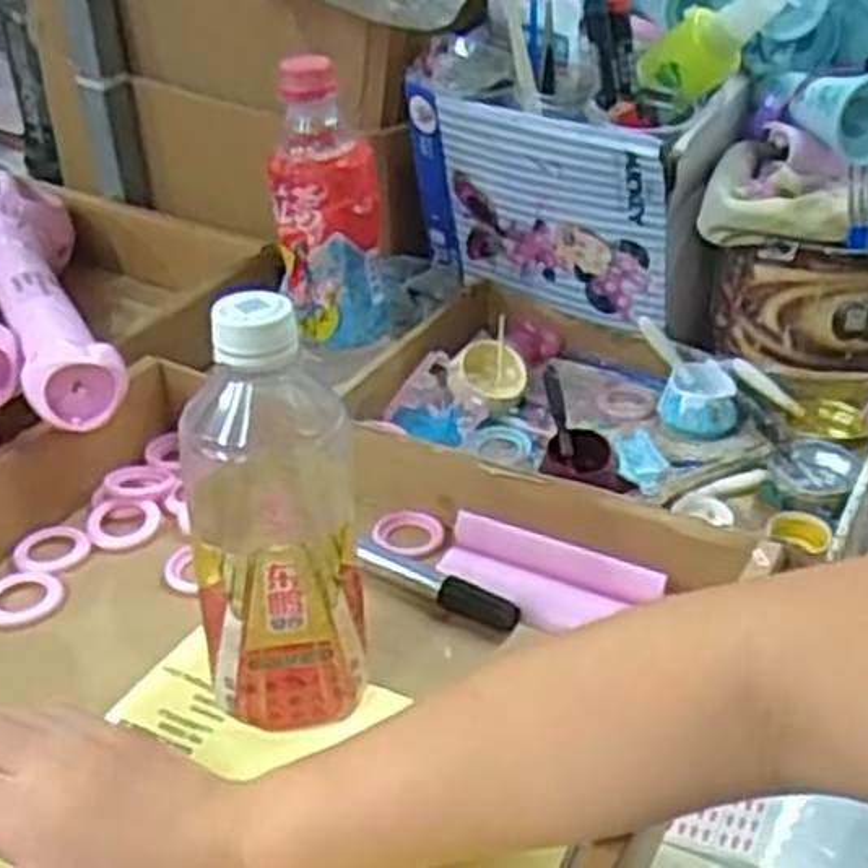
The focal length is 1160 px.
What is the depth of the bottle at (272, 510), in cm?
46.1
